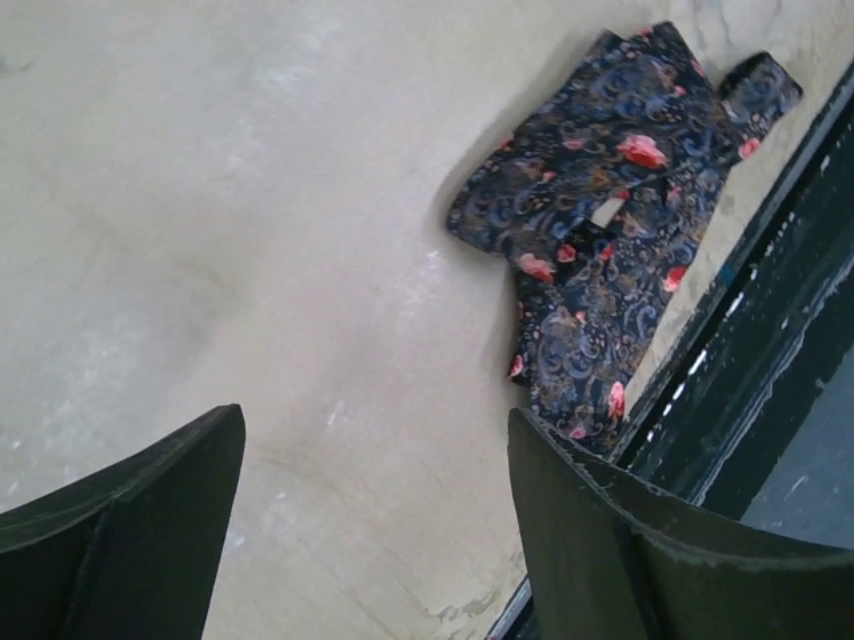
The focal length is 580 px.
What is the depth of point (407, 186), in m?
0.29
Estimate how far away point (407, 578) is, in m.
0.33
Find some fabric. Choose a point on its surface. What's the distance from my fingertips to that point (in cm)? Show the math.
Where the fingertips would meet: pixel (373, 417), depth ≈ 14.8 cm
Fabric: pixel (667, 130), depth ≈ 26.7 cm
Ahead = object depth − fingertip depth = 26.7 − 14.8 = 11.9 cm
Right of the fingertips ≈ 13.1 cm
Down from the fingertips ≈ -11.4 cm
Straight-line distance = √(ahead² + right² + down²) = √(11.9² + 13.1² + (-11.4)²) = 21.1 cm
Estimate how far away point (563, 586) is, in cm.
9.6
